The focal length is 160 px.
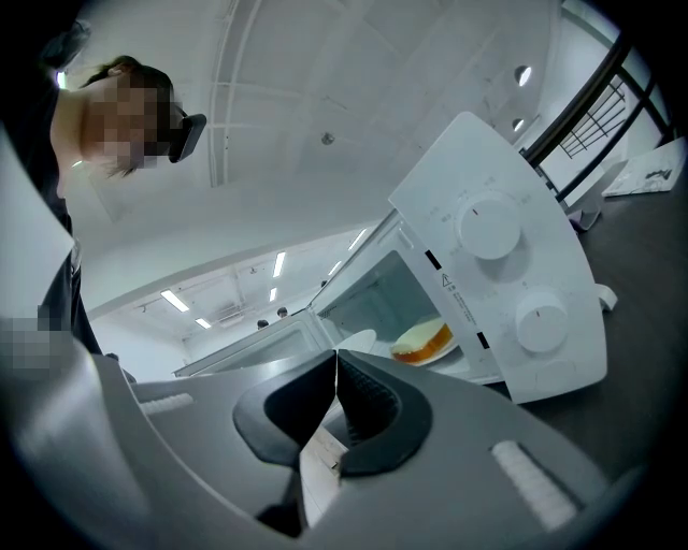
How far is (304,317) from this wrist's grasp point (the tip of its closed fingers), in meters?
0.29

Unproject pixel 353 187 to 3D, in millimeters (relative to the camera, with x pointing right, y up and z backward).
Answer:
(259, 1804, -3162)

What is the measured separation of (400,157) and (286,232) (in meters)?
3.33

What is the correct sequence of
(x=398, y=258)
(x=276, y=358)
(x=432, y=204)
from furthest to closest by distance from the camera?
1. (x=276, y=358)
2. (x=398, y=258)
3. (x=432, y=204)

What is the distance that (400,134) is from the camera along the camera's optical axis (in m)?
2.72

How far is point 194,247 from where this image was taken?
1.51 metres

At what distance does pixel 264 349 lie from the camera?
327 mm

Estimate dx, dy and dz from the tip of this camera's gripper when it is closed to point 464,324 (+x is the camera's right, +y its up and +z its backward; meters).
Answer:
(0.134, 0.000, -0.032)

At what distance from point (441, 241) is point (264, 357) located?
387 mm

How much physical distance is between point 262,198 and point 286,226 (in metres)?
0.60

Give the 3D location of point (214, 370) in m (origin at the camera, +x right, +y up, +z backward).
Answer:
(-0.267, -0.204, -0.262)

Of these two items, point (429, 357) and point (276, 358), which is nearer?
point (429, 357)

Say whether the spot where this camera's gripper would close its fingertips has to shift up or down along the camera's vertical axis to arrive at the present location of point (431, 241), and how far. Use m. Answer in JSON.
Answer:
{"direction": "up", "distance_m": 0.079}

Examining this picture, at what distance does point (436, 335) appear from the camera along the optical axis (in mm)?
213

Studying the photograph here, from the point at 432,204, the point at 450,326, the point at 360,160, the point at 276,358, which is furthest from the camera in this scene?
the point at 360,160

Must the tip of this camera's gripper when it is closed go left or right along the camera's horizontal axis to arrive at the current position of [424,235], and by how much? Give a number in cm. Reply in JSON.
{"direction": "right", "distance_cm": 7.5}

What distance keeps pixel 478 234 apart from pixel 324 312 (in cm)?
35.4

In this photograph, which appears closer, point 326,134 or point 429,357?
point 429,357

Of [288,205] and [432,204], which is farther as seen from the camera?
[288,205]

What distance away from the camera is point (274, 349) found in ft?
1.10

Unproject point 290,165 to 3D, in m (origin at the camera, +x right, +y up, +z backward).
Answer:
(-0.875, 1.891, -2.485)

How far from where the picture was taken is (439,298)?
15.5 cm

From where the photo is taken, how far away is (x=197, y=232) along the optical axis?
1.57 metres

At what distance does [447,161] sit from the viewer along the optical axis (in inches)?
3.44

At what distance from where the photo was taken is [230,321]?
16.637ft

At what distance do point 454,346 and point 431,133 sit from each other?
15.976ft

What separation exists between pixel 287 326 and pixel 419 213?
1.153 feet
